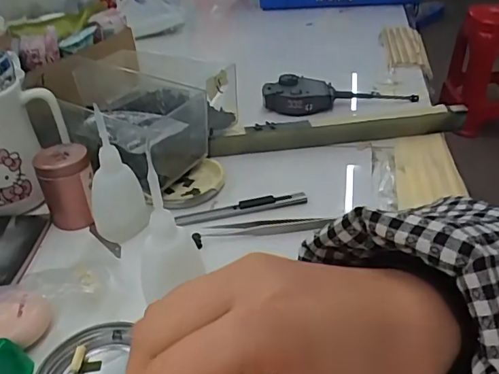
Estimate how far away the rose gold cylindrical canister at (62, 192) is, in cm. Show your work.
Opposite edges: (55, 145), (80, 229)
Real size: about 7.7 cm
Apparent size = sqrt((80 - 55)^2 + (229 - 145)^2) = 88 px
Focal length: about 490 px
Depth = focal length * real size / apparent size = 490 * 7.7 / 88 = 42.9 cm
